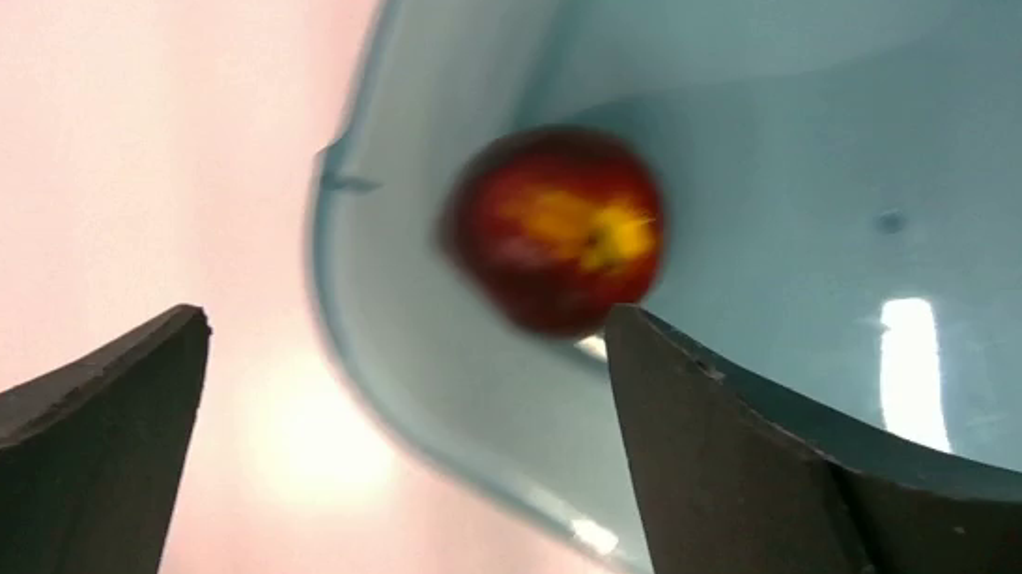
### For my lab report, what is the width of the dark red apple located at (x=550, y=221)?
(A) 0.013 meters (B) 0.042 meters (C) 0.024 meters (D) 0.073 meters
D

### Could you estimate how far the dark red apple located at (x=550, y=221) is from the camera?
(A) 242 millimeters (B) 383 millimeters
A

